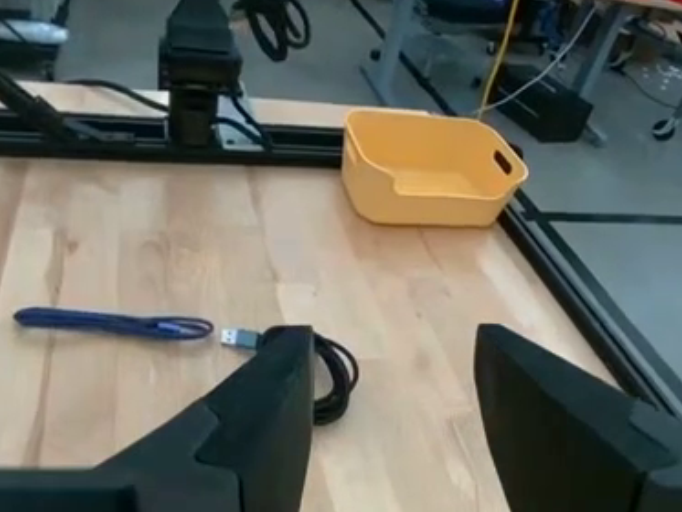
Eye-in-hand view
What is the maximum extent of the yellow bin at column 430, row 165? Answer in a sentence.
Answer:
The true length of the yellow bin at column 430, row 165, not its pixel size, is 0.214 m.
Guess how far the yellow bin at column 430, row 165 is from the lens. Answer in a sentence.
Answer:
Relative to the camera, the yellow bin at column 430, row 165 sits at a depth of 0.755 m.
